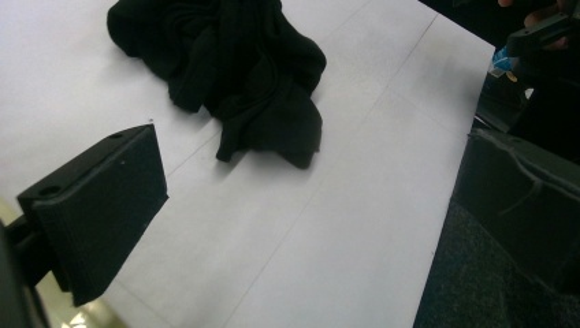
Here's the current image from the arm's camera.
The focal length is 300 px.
Q1. Locate the cloth and estimate the distance from the camera (cm).
A1. 226,75, 23.1 cm

Q2. Camera-to-surface at 149,85 range?
A2. About 24.4 cm.

